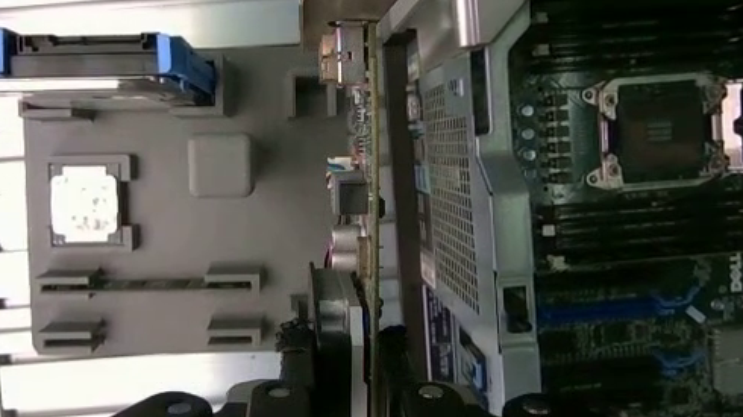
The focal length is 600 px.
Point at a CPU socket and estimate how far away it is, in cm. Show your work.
Location: (660, 122)
Opposite edges: (599, 134), (719, 129)
Size in the image = √((719 − 599)² + (134 − 129)²) = 120 px
Physical size ≈ 8.1 cm
Depth = focal length × physical size ÷ size in the image = 600 × 8.1 ÷ 120 = 40.5 cm
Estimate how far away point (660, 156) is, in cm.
39.6
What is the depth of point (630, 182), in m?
0.396
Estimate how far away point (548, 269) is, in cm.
39.8
